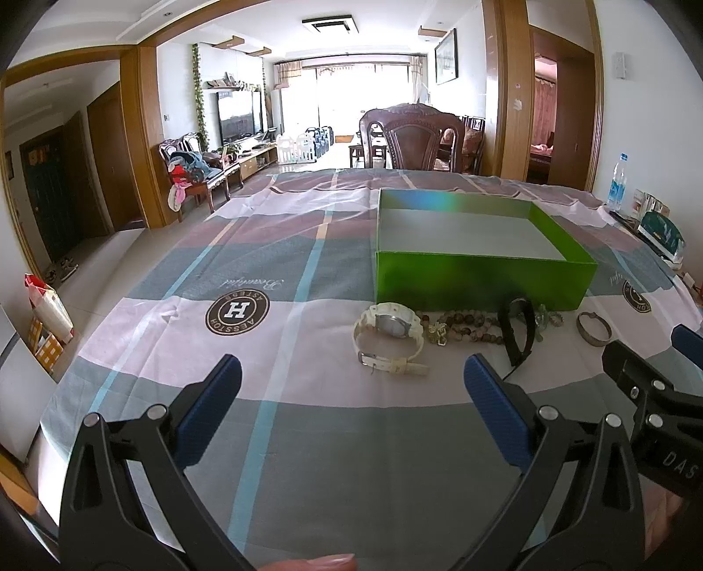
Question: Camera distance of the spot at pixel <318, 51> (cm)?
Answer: approximately 402.7 centimetres

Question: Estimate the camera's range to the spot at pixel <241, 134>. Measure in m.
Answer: approximately 3.980 metres

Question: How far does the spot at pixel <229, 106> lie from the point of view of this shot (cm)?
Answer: approximately 344.5 centimetres

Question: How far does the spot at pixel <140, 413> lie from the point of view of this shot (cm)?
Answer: approximately 17.3 centimetres

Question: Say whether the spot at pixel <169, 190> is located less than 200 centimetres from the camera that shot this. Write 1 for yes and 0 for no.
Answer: 0

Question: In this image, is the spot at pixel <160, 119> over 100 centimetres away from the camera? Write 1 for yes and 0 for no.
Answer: 1

